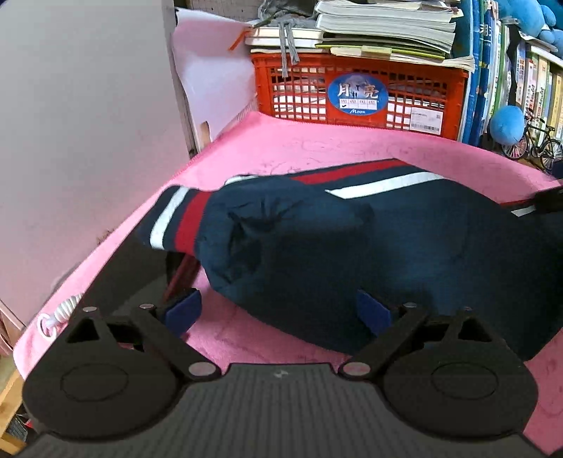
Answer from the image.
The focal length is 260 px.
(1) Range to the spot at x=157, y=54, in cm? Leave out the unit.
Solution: 22.5
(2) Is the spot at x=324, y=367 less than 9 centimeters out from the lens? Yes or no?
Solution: yes
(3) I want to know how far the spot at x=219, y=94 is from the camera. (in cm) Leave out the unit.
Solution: 35.0
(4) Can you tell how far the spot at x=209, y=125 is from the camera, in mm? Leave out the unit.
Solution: 349
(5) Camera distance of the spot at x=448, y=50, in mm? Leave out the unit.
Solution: 236
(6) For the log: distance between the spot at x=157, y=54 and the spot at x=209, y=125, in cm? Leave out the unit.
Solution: 13.8
